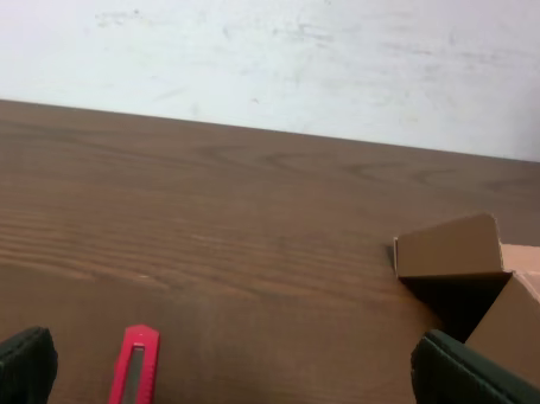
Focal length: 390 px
Measured sideways from the fingers, the position of the red box cutter is 6 cm to the left.
As shown by the wrist cam, the gripper reaches the red box cutter in aim by moving down.
Along the tool axis, the red box cutter sits beyond the tool tip by 9 cm.
